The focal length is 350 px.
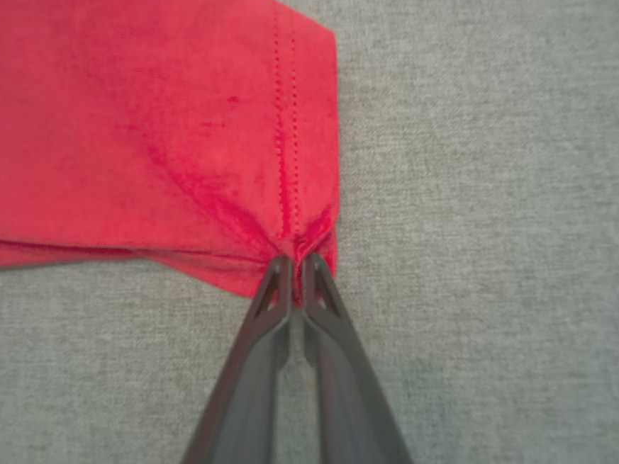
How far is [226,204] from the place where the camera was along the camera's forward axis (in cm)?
10.2

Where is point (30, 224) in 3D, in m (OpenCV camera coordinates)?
(-0.088, -0.002, 0.103)

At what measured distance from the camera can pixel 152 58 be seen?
0.360 feet

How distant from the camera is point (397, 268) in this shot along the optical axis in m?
0.103

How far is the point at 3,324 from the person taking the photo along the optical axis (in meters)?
0.104

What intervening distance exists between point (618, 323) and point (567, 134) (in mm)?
56

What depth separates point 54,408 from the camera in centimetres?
10.0

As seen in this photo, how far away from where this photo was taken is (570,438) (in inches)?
3.73

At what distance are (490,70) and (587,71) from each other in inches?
1.20

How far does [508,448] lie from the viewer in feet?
0.311

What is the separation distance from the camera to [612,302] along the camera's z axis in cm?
10.0

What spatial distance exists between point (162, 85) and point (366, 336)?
0.326ft

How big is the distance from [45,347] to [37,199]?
47mm

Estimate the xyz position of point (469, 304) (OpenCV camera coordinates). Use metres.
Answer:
(0.044, 0.020, 0.101)

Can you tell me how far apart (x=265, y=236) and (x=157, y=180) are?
0.039 m

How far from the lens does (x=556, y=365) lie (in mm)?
97

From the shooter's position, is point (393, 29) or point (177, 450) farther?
point (393, 29)

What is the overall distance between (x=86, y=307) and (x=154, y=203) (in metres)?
0.040

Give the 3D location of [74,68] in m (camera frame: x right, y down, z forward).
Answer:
(-0.079, -0.055, 0.111)
